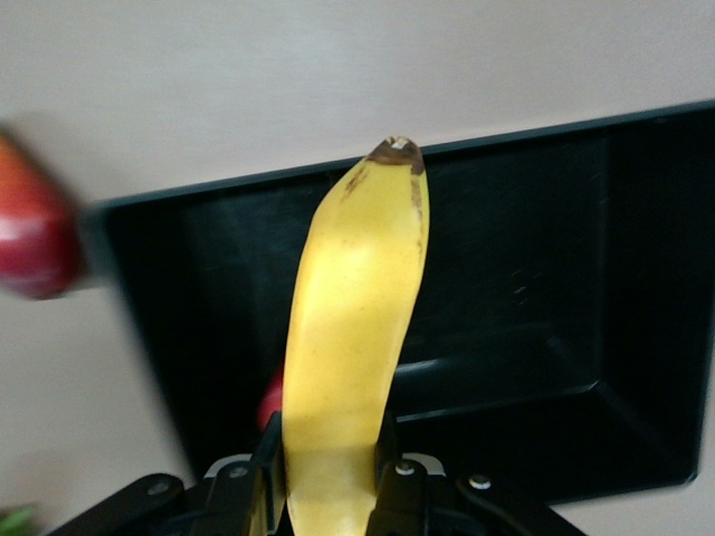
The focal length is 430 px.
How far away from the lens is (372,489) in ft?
0.466

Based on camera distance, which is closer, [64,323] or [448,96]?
[448,96]

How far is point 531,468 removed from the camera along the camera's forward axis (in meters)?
0.319

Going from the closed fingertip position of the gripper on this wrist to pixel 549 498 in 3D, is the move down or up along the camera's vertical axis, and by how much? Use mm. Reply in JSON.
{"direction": "down", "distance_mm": 95}

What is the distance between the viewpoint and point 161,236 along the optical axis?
0.271 meters

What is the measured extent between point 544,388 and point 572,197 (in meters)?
0.162

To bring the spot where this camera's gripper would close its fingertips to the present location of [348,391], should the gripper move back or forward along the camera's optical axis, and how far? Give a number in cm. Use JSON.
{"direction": "back", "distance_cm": 3.4}

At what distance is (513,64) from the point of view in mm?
283

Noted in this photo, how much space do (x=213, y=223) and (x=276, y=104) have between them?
0.093 metres

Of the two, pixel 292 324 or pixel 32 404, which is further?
pixel 32 404

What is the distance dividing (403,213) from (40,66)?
0.283 meters

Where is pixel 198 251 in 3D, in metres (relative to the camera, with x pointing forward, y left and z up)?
(0.311, 0.117, 0.015)

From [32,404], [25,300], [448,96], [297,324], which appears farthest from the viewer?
[32,404]

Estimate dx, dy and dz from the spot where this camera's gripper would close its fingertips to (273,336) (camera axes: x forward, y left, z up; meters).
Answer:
(0.174, 0.058, 0.012)

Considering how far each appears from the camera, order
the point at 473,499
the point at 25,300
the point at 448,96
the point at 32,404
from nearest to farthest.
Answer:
the point at 473,499 → the point at 448,96 → the point at 25,300 → the point at 32,404

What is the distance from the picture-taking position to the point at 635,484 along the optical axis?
297 mm

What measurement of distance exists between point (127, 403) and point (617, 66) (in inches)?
17.42

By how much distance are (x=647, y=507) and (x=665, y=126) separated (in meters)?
0.369

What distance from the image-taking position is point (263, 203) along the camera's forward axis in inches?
11.92

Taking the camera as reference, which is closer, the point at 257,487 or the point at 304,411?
the point at 257,487

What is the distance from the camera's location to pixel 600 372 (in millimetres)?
363

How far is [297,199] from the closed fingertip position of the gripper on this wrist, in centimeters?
18.3

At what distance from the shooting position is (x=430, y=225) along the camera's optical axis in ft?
1.031

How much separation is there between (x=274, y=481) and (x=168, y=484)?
3.1 centimetres

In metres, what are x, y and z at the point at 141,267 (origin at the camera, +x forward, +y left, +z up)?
(0.243, 0.124, 0.003)

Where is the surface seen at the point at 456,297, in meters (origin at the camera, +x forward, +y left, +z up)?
(0.335, -0.074, -0.019)

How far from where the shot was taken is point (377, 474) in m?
0.132
